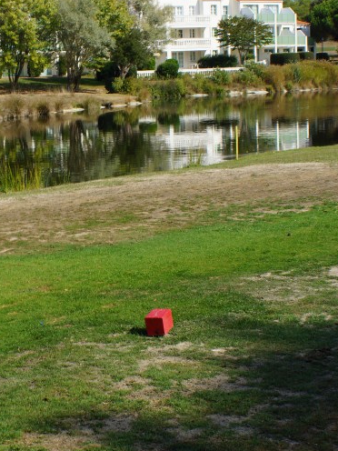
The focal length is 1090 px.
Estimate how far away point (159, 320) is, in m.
5.34
